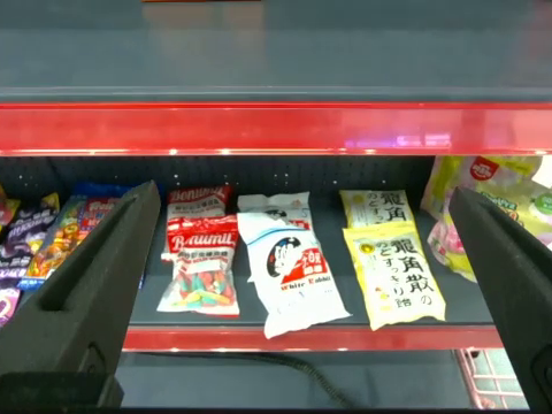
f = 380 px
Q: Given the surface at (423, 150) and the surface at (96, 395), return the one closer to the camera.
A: surface at (96, 395)
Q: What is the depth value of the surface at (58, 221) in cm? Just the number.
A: 66.1
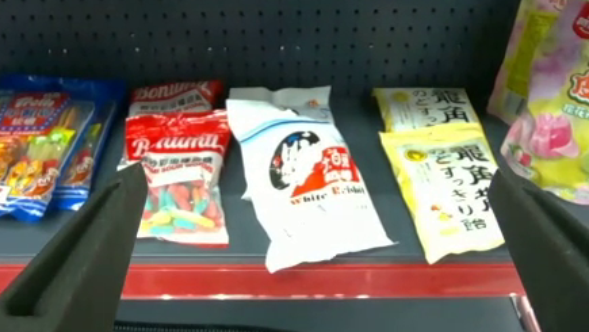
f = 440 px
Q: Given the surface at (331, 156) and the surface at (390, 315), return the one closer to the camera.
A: surface at (331, 156)
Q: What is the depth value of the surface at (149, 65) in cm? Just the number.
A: 60.0
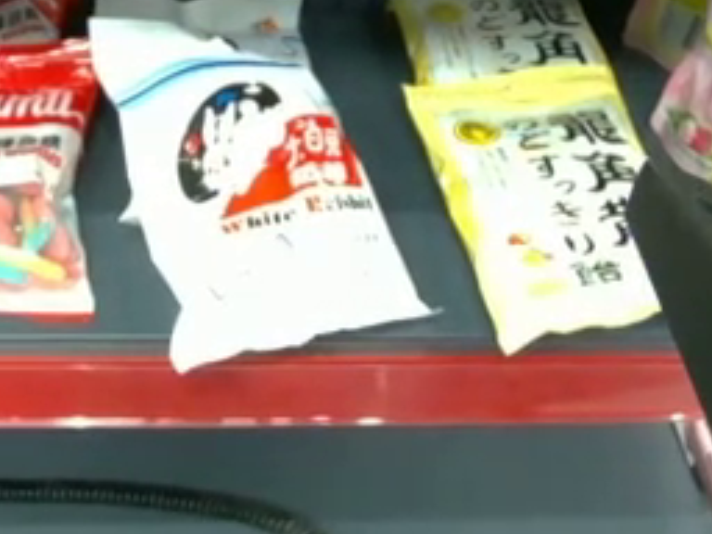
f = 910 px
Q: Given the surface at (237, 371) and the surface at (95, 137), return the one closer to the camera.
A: surface at (237, 371)
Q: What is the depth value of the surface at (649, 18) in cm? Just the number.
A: 61.5
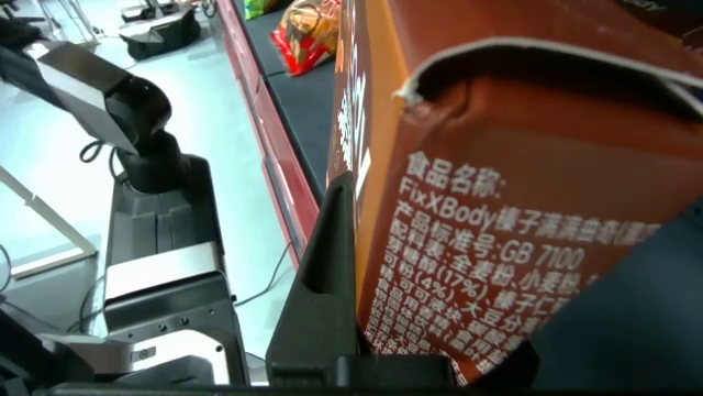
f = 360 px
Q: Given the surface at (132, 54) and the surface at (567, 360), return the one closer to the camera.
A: surface at (567, 360)
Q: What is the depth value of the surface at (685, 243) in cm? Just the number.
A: 29.7
